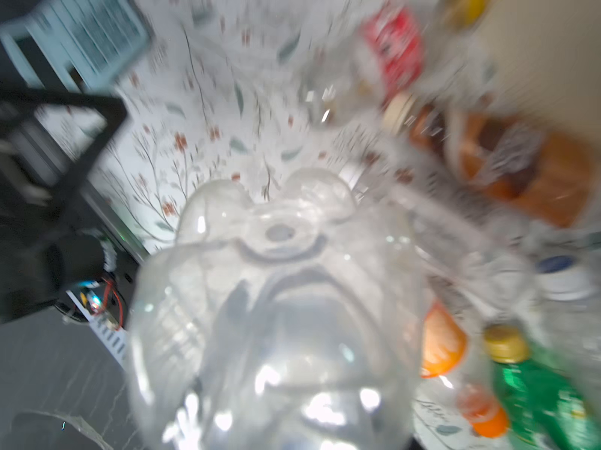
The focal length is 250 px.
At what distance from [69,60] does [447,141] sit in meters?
0.436

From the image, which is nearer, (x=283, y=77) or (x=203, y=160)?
(x=283, y=77)

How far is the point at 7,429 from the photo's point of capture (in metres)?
0.387

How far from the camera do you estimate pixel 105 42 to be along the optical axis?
29.2cm

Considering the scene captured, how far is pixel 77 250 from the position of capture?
0.912 feet

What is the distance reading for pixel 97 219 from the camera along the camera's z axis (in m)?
0.327

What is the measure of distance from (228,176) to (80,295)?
0.263 m

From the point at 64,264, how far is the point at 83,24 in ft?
0.908

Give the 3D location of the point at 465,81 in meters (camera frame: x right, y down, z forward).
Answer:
(0.157, -0.129, 0.248)

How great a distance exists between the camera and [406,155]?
262 mm

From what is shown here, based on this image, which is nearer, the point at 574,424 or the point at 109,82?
the point at 574,424

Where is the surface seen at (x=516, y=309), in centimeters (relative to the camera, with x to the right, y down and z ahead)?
(20.5, 7.6, 25.4)

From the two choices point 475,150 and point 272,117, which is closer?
point 475,150

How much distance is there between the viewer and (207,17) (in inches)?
11.40

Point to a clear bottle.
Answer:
[275, 311]

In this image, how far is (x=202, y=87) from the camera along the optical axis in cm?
29.6

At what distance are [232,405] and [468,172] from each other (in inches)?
8.98

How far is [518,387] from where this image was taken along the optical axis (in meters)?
0.229
